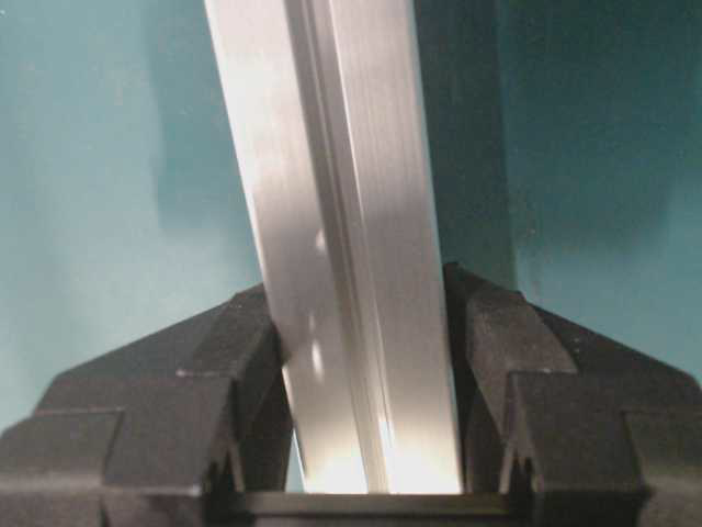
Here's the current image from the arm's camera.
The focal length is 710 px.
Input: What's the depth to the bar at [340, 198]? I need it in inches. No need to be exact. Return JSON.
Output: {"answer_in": 5}
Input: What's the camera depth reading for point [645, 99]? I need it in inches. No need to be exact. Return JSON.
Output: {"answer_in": 6}
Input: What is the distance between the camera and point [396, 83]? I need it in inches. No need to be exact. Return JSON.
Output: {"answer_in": 4}
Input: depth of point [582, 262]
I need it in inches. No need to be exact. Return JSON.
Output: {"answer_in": 7}
